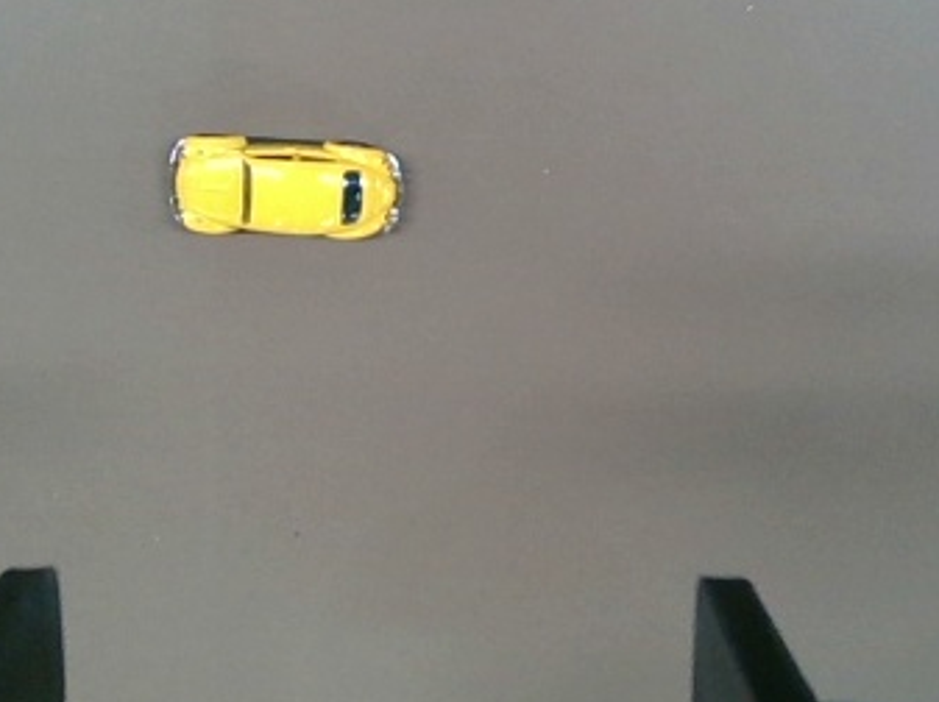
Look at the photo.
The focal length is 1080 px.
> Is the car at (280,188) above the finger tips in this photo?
yes
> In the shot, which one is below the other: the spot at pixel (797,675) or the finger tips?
the spot at pixel (797,675)
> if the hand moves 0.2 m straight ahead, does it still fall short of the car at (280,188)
yes
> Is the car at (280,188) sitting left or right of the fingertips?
left
